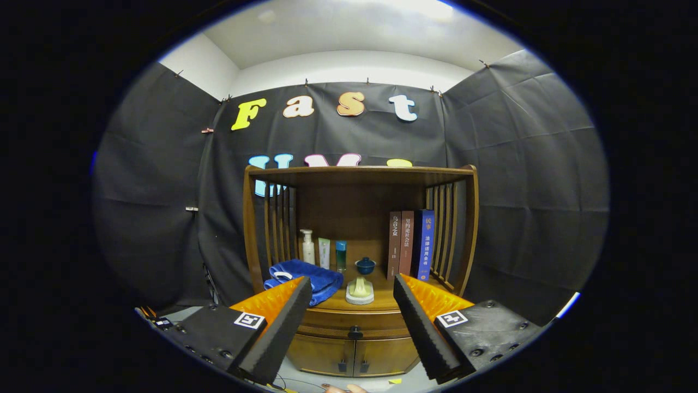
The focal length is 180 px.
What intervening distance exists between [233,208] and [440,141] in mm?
1623

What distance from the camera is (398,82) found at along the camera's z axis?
4.231 ft

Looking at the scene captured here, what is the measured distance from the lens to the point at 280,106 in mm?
1177

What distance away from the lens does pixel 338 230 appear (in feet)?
2.362

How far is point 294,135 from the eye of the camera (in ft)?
3.777

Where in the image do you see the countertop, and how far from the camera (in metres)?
(382, 301), 0.406 metres

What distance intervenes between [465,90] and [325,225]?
5.170 ft

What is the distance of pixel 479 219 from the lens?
2.705ft

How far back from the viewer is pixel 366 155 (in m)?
1.139

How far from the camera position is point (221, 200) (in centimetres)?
105.0

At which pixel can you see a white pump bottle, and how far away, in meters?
[308, 246], 0.624 meters

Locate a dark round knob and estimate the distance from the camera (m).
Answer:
(354,332), 0.329 m

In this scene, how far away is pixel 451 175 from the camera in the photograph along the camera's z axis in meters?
0.397

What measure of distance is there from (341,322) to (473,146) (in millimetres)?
1272

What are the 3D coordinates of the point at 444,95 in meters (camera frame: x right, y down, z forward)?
(0.853, -1.164, 1.203)

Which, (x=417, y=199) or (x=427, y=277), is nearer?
(x=427, y=277)

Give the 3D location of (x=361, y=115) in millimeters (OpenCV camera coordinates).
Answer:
(66, -753, 1188)

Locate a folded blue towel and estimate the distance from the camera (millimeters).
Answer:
[325,280], 439 millimeters

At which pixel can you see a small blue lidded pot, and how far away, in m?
(365, 265), 0.584 m

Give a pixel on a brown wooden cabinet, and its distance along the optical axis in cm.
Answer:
(359, 240), 71.2 cm

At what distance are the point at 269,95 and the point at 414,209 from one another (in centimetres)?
158.6

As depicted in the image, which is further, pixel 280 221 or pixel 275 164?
pixel 275 164
